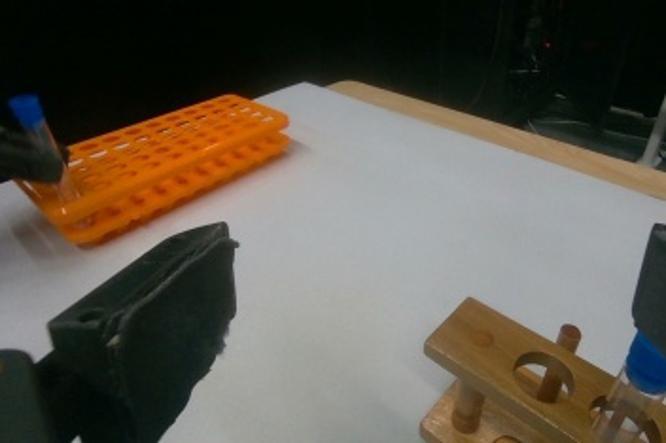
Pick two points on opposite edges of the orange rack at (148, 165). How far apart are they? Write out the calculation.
Actual span ~ 24.1 cm
Edges: (44, 213), (271, 108)
Span in the image = sqrt((271 - 44)**2 + (213 - 108)**2) = 250 px
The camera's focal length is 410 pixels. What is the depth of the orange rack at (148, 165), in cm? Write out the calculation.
Depth = focal length * actual span / span in the image = 410 * 24.1 / 250 = 39.5 cm
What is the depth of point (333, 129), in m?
0.547
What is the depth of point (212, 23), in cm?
117.1
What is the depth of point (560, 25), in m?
1.946
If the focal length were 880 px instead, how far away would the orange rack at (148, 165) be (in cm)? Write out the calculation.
Depth = focal length * actual span / span in the image = 880 * 24.1 / 250 = 84.8 cm
